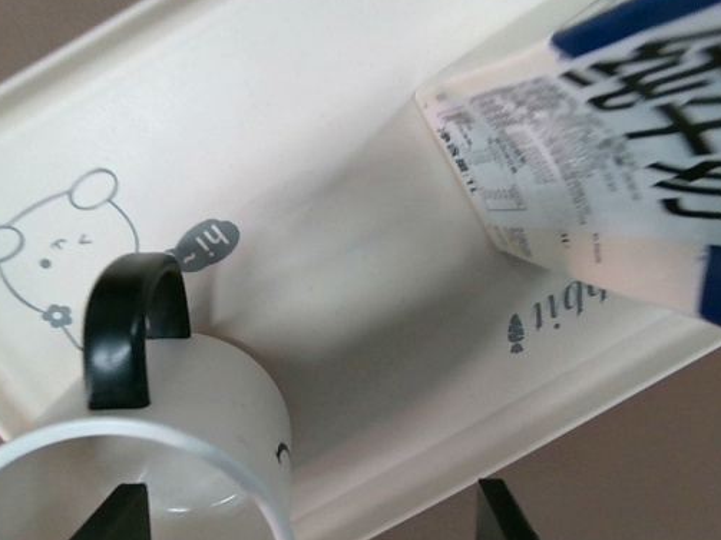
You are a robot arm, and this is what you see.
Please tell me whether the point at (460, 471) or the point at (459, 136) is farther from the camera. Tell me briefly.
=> The more distant is the point at (460, 471).
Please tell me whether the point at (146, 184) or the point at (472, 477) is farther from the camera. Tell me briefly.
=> The more distant is the point at (472, 477).
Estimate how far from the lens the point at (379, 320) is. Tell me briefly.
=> Close to 22.6 cm.
